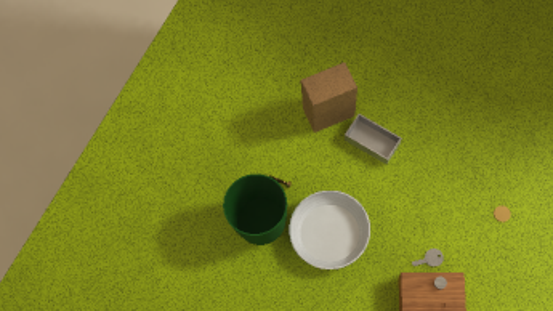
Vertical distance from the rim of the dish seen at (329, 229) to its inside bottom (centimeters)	2 centimeters
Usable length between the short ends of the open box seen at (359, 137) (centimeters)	6 centimeters
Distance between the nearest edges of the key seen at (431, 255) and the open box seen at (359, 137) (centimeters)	13 centimeters
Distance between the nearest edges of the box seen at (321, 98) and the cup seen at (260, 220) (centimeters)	10 centimeters
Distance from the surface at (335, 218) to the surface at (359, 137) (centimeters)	12 centimeters
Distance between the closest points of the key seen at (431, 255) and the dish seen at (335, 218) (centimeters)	6 centimeters
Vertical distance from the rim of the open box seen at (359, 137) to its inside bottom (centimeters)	2 centimeters
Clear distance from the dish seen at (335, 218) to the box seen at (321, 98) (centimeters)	9 centimeters
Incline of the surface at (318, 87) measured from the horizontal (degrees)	0 degrees
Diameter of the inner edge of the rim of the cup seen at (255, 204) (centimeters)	7 centimeters
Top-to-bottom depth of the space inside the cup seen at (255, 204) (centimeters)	8 centimeters
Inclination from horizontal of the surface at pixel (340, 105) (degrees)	90 degrees
